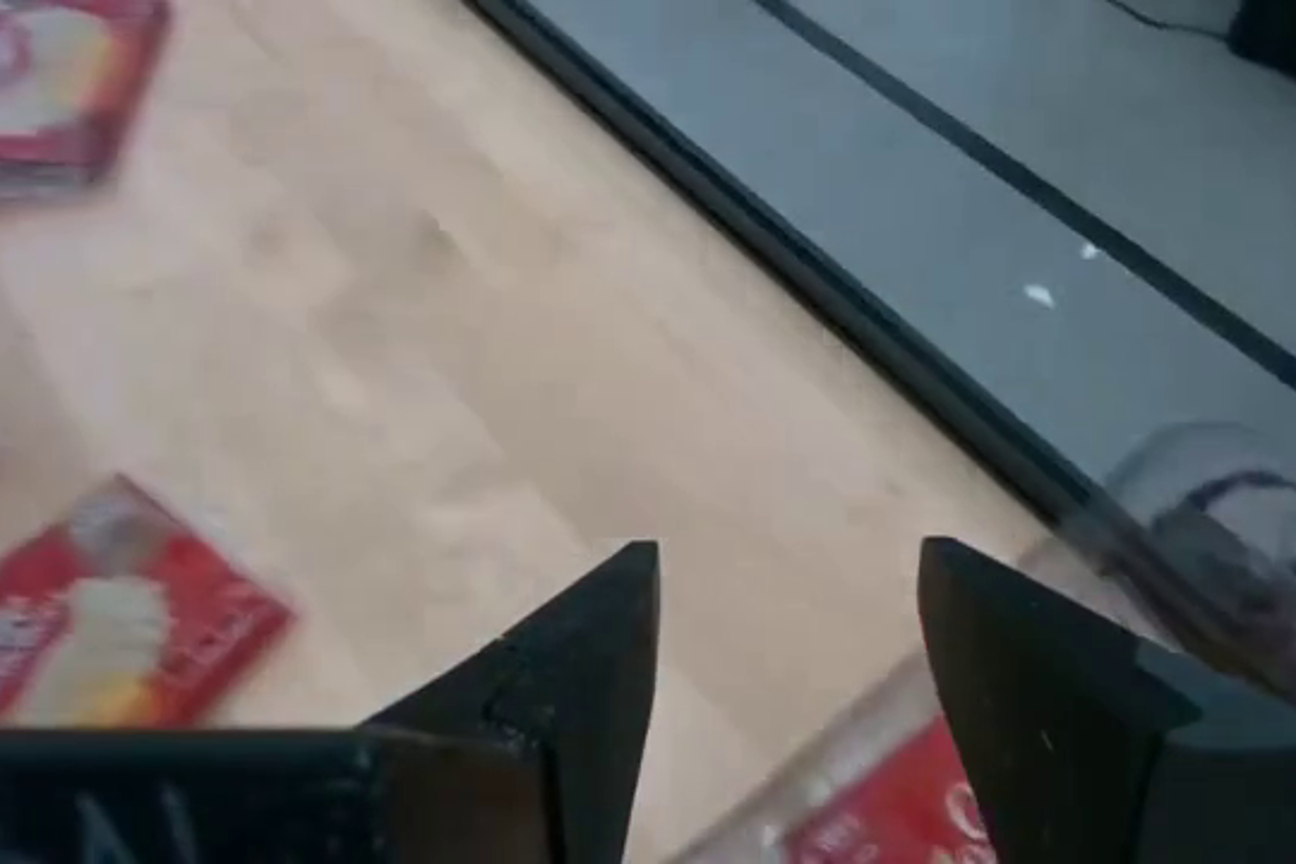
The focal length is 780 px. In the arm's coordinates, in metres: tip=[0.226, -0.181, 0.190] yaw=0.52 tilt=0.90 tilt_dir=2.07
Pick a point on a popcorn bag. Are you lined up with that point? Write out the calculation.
Popcorn bag: at (102, 634)
Going straight down, the gripper lands at: (727, 771)
Offset right in the image ≈ -0.231 m
Offset up in the image ≈ 0.042 m
Image right, in the arm's axes = (cos(yaw), sin(yaw)) = (cos(0.52), sin(0.52)) = (0.868, 0.497)
Image up, in the arm's axes = (-sin(yaw), cos(yaw)) = (-0.497, 0.868)
Move = offset right · image right + offset up · image up = -0.231 · (0.868, 0.497) + 0.042 · (-0.497, 0.868) = (-0.221, -0.078) m
New position = tip + move = (0.226, -0.181) + (-0.221, -0.078) = (0.005, -0.259) m
Distance to move = √((-0.221)² + (-0.078)²) = 0.234 m
Lined up (within 0.02 m)? 0.234 ≥ 0.02, so no
